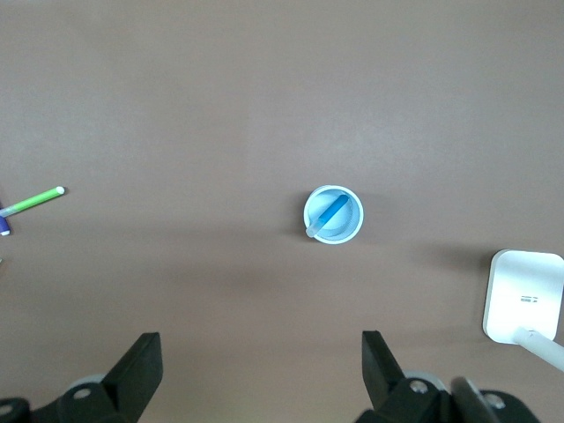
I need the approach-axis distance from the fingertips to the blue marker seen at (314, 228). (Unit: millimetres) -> 368
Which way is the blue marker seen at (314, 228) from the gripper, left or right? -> right
